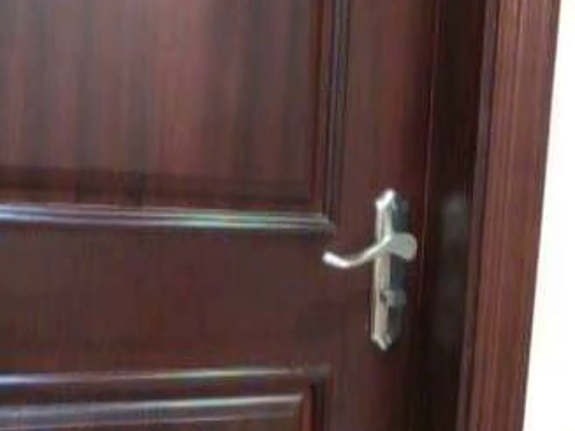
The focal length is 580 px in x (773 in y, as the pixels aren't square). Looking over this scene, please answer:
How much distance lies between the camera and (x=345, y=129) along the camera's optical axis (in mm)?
675

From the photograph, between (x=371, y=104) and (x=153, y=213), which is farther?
(x=371, y=104)

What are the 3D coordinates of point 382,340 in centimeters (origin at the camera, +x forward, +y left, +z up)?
(68.5, -11.1, -11.3)

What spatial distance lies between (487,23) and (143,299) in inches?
16.73

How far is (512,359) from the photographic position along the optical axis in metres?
0.615

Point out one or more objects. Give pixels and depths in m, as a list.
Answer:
- door handle [382,264]: 0.680 m

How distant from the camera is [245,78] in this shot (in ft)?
2.101

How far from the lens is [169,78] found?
0.616 m

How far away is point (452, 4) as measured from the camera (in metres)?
0.677

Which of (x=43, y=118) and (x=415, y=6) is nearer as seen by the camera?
(x=43, y=118)

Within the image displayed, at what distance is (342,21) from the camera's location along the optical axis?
671mm

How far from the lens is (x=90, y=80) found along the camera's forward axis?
0.592 meters

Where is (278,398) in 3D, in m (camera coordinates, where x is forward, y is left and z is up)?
(0.657, 0.013, -0.160)

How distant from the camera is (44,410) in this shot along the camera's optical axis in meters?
0.580

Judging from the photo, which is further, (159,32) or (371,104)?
(371,104)

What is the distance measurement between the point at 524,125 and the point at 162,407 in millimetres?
446

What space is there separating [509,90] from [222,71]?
11.80 inches

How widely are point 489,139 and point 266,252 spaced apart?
253mm
